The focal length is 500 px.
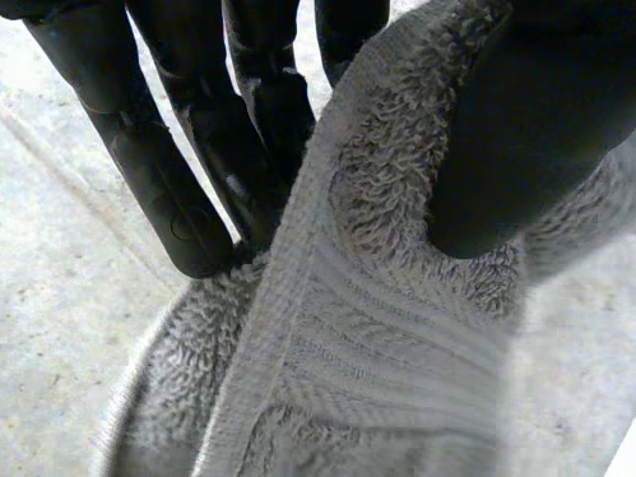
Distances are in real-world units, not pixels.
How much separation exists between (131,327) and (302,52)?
493mm

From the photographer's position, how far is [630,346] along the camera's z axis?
0.676 metres

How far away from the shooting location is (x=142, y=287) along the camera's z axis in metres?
0.594

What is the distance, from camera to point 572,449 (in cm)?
59.7

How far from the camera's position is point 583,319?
682 mm

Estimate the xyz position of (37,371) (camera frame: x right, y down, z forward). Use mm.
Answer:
(-300, 143, 534)

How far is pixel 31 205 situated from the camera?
616mm

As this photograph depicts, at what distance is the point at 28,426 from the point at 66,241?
0.212m

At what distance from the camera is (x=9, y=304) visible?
0.560 meters

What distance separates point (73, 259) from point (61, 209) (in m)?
0.070

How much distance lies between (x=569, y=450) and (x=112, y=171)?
677mm

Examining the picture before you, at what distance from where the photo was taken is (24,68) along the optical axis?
707mm

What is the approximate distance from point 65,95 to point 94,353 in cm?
36.5

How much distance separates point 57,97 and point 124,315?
0.327 m

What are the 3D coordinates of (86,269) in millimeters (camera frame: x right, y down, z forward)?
(-272, 37, 592)

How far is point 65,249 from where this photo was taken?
599 millimetres

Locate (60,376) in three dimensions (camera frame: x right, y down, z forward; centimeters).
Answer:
(-27.6, 14.9, 53.5)

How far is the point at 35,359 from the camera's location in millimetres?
538
